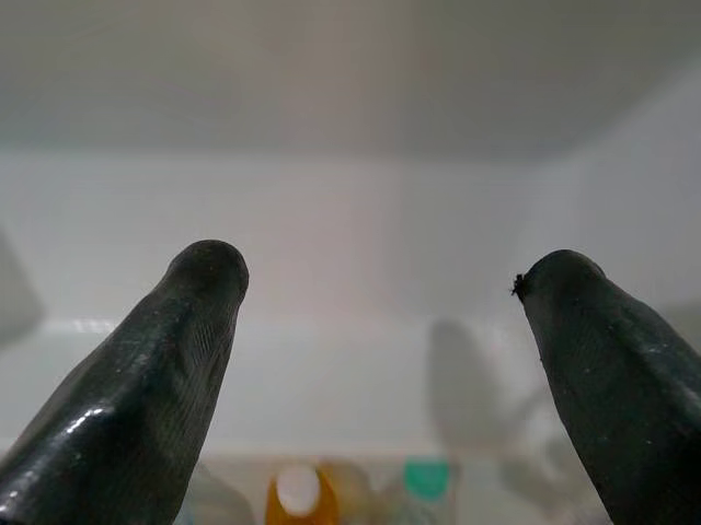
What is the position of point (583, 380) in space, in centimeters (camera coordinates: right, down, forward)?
(4.0, 2.1, 7.5)

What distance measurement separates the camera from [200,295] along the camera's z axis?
0.075 m

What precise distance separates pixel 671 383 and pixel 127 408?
0.237 ft

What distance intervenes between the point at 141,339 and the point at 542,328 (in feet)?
0.248

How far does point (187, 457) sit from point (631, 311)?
7.5 centimetres

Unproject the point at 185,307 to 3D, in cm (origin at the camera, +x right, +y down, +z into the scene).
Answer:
(-2.6, 0.8, 7.0)

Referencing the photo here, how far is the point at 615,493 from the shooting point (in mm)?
69

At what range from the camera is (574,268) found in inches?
3.38

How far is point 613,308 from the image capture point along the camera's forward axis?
72 millimetres

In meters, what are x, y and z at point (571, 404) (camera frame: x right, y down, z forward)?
(0.041, 0.027, 0.080)

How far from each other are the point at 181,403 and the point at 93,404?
13mm

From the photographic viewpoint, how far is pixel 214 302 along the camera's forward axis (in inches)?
3.10

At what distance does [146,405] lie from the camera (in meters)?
0.057

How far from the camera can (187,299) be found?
0.072 m

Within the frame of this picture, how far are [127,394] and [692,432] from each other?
0.237 ft

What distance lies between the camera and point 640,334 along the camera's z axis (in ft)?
0.216

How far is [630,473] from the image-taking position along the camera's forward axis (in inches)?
2.55
